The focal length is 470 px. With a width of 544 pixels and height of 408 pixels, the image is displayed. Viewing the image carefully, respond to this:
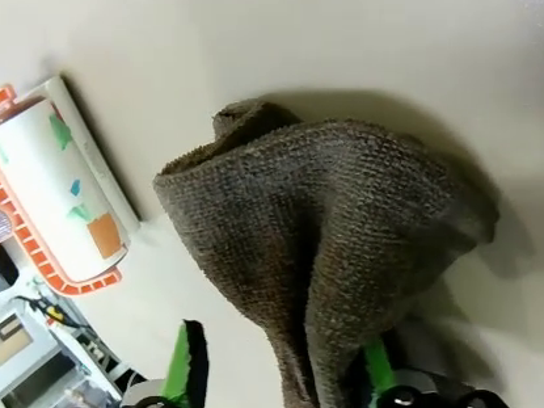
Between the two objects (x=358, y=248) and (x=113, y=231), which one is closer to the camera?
(x=358, y=248)

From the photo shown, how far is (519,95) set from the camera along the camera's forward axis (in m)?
0.099

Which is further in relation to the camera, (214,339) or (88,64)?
(214,339)

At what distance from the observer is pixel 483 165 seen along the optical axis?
11.7cm

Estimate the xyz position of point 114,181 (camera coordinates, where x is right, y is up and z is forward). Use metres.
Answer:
(-0.096, 0.014, 0.282)

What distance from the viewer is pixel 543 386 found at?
0.141m

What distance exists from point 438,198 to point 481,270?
0.048m

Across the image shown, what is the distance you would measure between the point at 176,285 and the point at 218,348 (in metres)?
0.063

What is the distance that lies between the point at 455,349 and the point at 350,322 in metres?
0.077

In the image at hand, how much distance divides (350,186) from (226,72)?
0.079 meters

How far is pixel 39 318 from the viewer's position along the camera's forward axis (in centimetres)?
274.1

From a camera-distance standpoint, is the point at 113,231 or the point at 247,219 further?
the point at 113,231

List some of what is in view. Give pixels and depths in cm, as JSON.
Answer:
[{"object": "cloth", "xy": [325, 232], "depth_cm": 11.3}]

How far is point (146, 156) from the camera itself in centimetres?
24.3

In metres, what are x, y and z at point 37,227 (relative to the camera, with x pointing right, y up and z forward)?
(-0.136, -0.014, 0.255)

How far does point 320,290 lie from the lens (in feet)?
0.371

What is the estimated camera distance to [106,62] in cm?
21.5

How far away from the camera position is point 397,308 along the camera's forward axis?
4.57 inches
